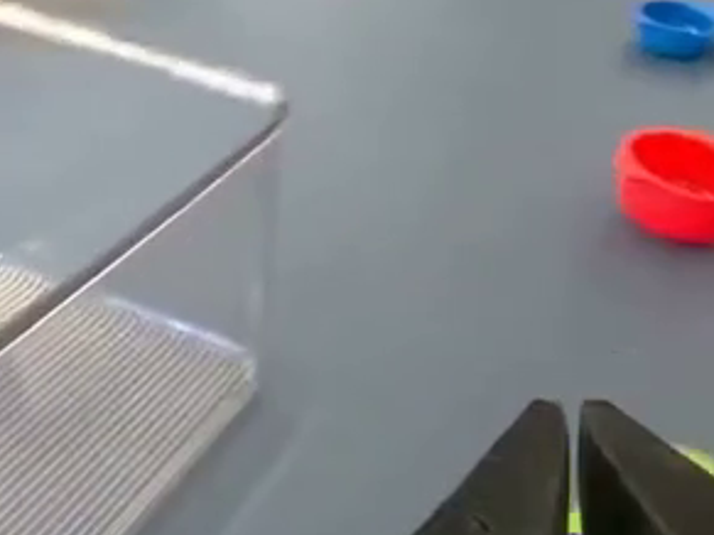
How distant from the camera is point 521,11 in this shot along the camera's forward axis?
0.539m

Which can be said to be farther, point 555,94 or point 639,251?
point 555,94

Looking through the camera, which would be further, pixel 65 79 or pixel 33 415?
pixel 65 79

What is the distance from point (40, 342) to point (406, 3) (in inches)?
13.56

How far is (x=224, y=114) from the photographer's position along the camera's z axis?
42.3 centimetres

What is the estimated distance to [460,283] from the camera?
1.073 ft

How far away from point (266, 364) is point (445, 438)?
71mm

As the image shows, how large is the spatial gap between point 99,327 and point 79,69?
20.2cm

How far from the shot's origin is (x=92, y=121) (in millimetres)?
418

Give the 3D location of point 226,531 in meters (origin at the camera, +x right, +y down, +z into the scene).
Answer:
(-0.037, 0.079, 0.244)

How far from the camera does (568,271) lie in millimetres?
332

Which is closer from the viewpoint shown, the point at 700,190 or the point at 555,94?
the point at 700,190

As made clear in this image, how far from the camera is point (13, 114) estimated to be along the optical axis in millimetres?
424

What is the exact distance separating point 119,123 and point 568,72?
25.3 centimetres

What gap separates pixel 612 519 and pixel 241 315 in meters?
0.245

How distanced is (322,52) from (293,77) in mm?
36

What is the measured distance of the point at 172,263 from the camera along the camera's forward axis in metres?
0.337

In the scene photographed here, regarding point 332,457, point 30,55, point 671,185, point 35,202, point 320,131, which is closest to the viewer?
point 332,457

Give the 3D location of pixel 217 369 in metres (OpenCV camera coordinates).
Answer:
(-0.048, 0.036, 0.293)

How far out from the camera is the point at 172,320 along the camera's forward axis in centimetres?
31.2

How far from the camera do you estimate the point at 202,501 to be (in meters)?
0.252

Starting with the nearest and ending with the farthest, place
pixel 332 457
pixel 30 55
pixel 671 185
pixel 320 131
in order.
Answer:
pixel 332 457 < pixel 671 185 < pixel 320 131 < pixel 30 55

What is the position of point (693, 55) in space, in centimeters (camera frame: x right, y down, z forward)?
(21.6, -13.7, 48.6)
